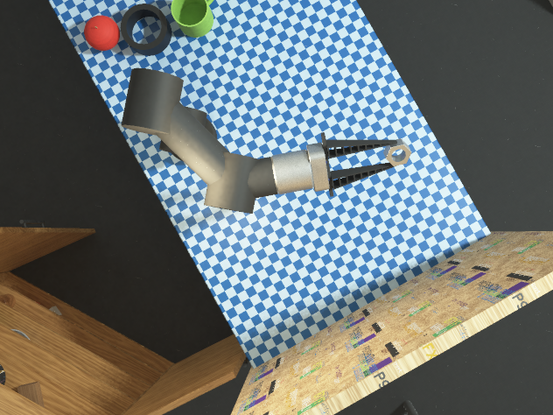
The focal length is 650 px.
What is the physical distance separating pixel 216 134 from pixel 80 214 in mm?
920

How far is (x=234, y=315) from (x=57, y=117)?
1130 mm

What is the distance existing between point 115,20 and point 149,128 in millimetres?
581

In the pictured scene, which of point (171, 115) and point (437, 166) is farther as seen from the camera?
point (437, 166)

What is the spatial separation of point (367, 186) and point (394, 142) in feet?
1.213

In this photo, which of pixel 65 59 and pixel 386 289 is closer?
pixel 386 289

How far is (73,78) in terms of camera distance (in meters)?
2.197

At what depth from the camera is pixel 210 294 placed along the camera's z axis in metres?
2.148

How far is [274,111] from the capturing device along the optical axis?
56.90 inches

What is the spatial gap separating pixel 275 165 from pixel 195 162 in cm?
12.8

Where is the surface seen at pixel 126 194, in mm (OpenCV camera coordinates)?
(-497, -42, 2174)

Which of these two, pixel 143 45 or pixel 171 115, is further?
pixel 143 45

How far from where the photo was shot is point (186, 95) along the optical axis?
4.778 ft

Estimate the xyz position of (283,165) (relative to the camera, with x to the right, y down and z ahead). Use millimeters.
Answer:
(11, -68, 1055)

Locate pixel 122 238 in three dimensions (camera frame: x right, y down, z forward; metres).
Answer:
(-0.510, 0.103, 2.169)

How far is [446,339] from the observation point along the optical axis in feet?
2.740

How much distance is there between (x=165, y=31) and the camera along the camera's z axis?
1415 millimetres

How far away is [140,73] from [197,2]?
51.0cm

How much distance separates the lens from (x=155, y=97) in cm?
100.3

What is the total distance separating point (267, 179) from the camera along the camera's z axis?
1057 millimetres

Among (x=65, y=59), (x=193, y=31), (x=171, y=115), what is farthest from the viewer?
(x=65, y=59)

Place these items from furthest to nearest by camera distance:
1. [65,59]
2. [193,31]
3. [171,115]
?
[65,59] → [193,31] → [171,115]

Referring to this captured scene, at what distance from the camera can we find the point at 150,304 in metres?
2.156
